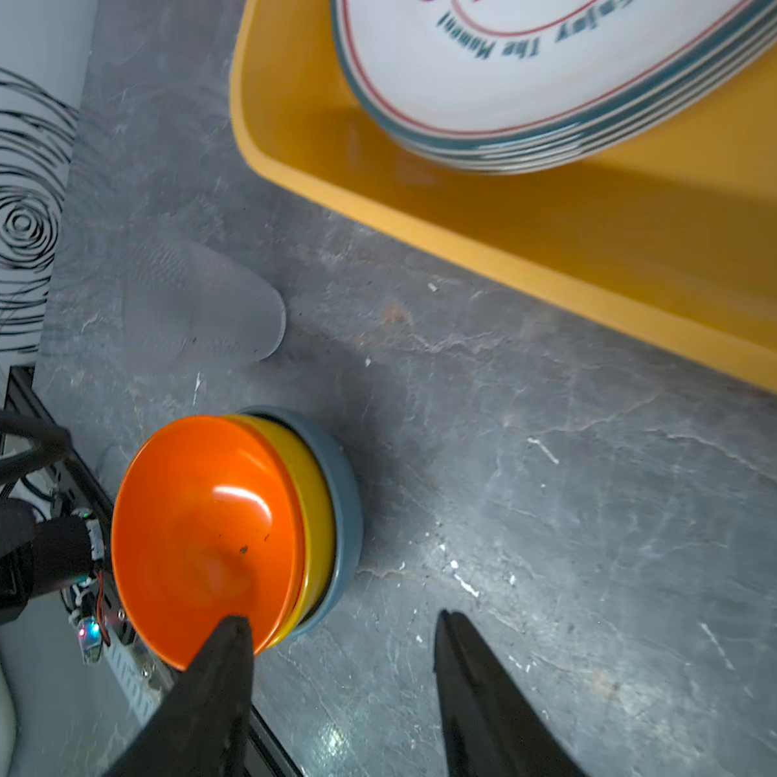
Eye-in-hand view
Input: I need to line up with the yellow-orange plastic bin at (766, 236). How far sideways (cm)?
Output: Right 14.5 centimetres
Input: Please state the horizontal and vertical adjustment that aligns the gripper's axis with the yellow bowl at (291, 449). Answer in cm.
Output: Left 2.1 centimetres / down 3.3 centimetres
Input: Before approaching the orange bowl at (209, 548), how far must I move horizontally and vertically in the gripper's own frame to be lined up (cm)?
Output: Left 7.3 centimetres / down 10.4 centimetres
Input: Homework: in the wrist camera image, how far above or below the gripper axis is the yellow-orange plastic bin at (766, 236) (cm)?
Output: Up 6.4 centimetres
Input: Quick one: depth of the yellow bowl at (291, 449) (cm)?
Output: Around 21.0 centimetres
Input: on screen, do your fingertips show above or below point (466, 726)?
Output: Above
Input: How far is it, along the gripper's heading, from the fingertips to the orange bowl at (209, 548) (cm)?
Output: Around 12.4 centimetres
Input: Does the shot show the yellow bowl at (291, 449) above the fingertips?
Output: Yes
